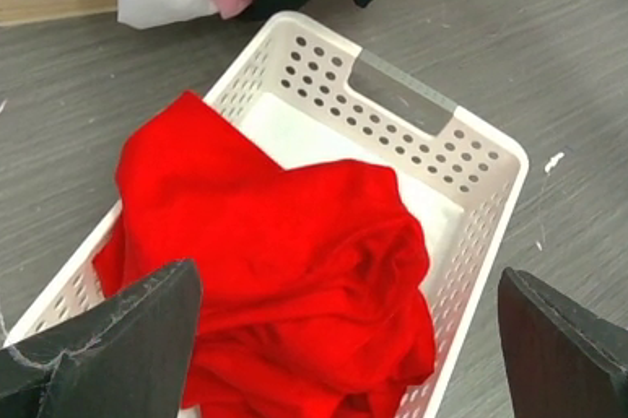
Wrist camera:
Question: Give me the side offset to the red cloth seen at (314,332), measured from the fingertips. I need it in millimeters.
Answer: 19 to the left

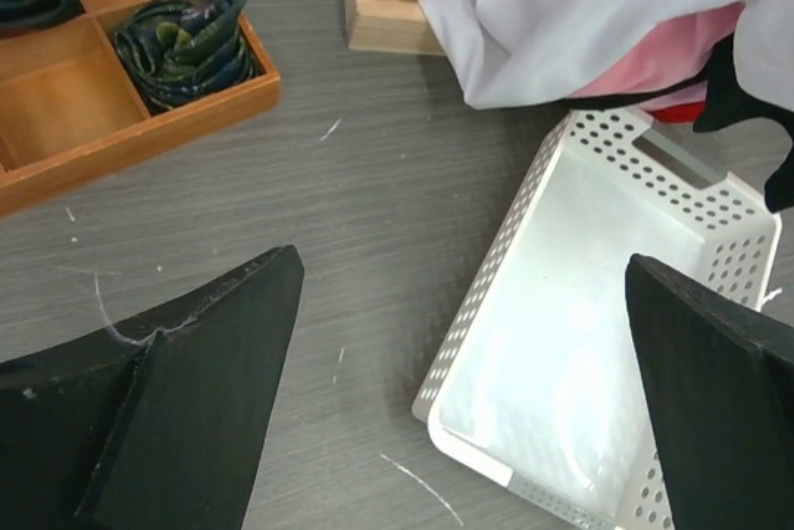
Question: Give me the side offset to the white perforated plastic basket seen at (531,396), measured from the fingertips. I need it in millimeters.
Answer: 50 to the right

